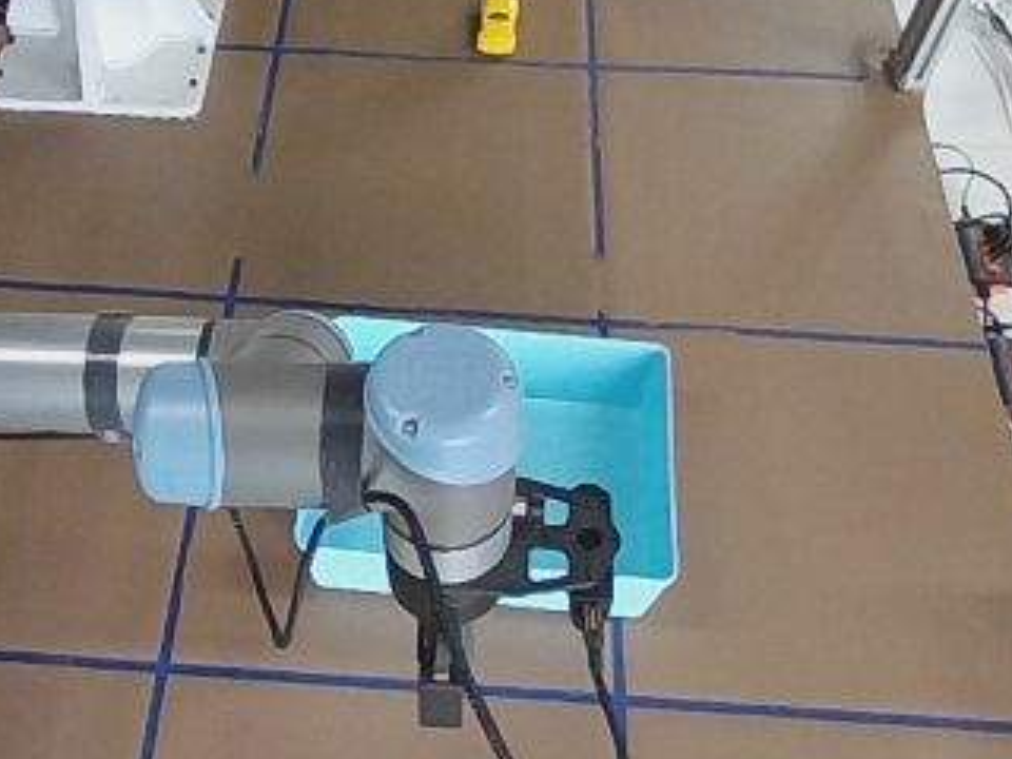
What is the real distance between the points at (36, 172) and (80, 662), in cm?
60.0
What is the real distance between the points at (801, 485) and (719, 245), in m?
0.303
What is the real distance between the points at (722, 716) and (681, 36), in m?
0.873
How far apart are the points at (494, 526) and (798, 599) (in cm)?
55.8
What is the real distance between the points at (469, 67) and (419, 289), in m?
0.358
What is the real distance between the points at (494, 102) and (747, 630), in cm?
69.8
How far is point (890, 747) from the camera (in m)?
0.984
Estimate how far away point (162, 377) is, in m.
0.589
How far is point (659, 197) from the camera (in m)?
1.343
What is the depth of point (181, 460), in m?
0.576
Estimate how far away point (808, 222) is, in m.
1.318
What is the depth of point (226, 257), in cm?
128.7
